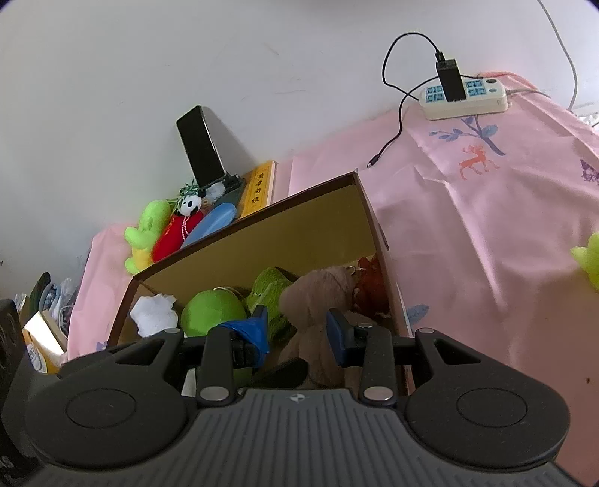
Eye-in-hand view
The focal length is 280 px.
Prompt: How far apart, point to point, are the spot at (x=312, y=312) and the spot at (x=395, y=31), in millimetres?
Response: About 503 mm

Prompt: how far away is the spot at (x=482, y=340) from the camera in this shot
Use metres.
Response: About 0.183 m

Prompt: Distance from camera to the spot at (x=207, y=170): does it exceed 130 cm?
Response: No

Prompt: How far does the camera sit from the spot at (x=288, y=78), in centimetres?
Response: About 45.9 cm

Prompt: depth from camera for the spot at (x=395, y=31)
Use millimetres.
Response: About 381 mm

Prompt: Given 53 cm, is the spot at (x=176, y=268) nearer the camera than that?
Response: Yes

